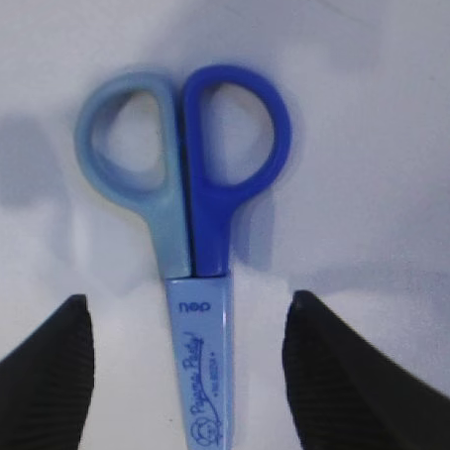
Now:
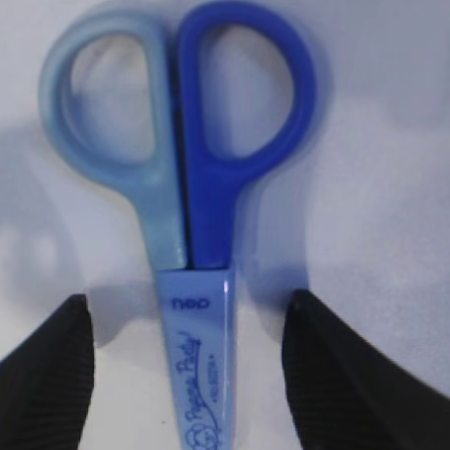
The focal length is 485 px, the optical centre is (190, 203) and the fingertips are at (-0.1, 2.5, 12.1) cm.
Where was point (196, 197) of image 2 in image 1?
[198, 216]
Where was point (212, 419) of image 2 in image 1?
[214, 413]
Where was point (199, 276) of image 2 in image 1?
[201, 283]
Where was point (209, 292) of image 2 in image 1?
[210, 297]
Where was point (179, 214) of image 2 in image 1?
[185, 231]
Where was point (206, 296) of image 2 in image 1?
[207, 300]
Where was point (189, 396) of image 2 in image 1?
[194, 391]
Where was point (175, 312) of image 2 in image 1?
[182, 315]
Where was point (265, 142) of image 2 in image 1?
[252, 173]
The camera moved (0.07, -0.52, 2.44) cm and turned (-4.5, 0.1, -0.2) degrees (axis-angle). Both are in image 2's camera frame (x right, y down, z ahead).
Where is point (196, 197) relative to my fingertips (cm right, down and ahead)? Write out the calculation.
Match in image 1: (198, 216)
Lens distortion: small
Corrected for the turn = (198, 216) rotated by (4.5, -0.1, 0.2) degrees = (197, 178)
Shift in y = 178 - 197 = -19 px
Pixels from centre = 178 - 203 = -25 px
Depth = (focal length · move down - pixels from centre · move ahead) / shift = (485 · (-0.52) - (-25) · 2.44) / (-19) = (-252.2 - (-61)) / (-19) = -191.2 / (-19) = 10.1 cm
Right of the camera = (x - centre x) · depth / focal length = (196 - 190) · 10.1 / 485 = 0.1 cm
Down from the camera = (y - centre y) · depth / focal length = (197 - 203) · 10.1 / 485 = -0.1 cm
From the fingertips = (right, down, depth) - fingertips = (0.1, -0.1, 10.1) - (-0.1, 2.5, 12.1) = (0.2, -2.6, -2.0) cm
Would the fingertips close on that exact spot? no
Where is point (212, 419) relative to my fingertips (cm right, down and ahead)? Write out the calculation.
Match in image 1: (214, 413)
Lens distortion: small
Corrected for the turn = (214, 413) rotated by (4.5, -0.1, 0.2) degrees = (212, 369)
Shift in y = 369 - 419 = -50 px
Pixels from centre = 369 - 203 = 166 px
Depth = (focal length · move down - pixels from centre · move ahead) / shift = (485 · (-0.52) - 166 · 2.44) / (-50) = (-252.2 - 405.04) / (-50) = -657.24 / (-50) = 13.1 cm
Right of the camera = (x - centre x) · depth / focal length = (212 - 190) · 13.1 / 485 = 0.6 cm
Down from the camera = (y - centre y) · depth / focal length = (419 - 203) · 13.1 / 485 = 5.8 cm
From the fingertips = (right, down, depth) - fingertips = (0.6, 5.8, 13.1) - (-0.1, 2.5, 12.1) = (0.7, 3.3, 1.0) cm
Would the fingertips close on that exact spot? no
